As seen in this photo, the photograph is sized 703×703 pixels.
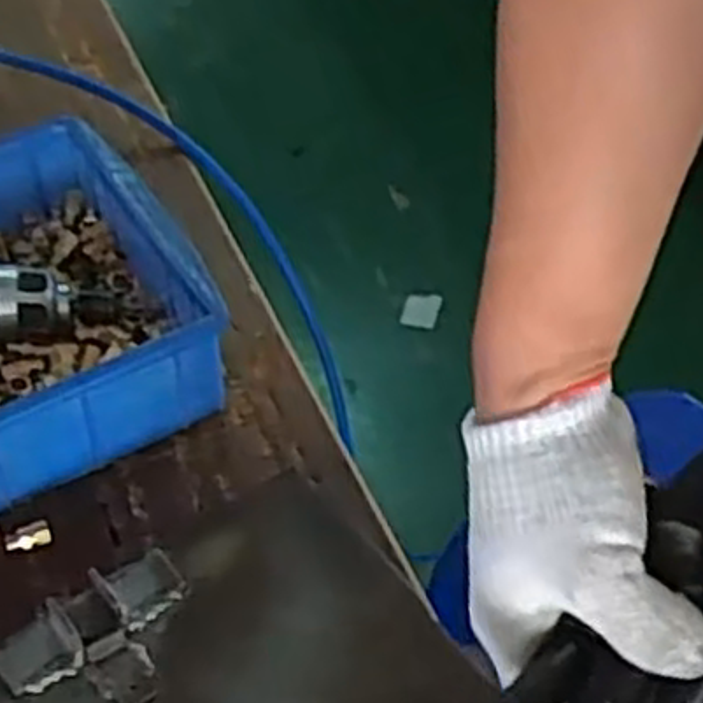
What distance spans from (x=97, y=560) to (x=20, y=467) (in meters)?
0.064

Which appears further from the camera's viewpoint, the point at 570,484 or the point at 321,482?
the point at 321,482

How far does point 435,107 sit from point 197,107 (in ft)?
1.297

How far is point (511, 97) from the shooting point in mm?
441

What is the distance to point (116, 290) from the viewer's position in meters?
0.719

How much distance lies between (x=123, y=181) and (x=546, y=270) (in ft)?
1.127

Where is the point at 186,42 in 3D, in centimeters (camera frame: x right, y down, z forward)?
(-28.8, -52.9, 219.0)

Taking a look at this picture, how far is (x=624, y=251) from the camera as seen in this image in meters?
0.453

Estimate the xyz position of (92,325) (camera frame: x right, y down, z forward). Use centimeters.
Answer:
(-14.9, -1.4, 69.7)

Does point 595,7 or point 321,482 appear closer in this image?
point 595,7

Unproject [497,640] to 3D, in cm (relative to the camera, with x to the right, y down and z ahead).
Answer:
(5.7, 11.4, 46.5)

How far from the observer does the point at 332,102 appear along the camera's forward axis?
2.092 meters

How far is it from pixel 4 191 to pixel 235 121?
135.2 cm

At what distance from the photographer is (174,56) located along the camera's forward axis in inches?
85.64

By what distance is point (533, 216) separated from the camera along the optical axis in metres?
0.449

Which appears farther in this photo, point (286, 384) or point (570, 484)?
point (286, 384)

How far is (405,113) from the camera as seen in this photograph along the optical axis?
2.072 metres

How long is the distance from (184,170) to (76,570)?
0.334 m

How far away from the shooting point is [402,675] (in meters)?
0.576

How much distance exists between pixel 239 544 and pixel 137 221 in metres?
0.206

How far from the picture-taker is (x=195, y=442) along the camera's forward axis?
0.695m
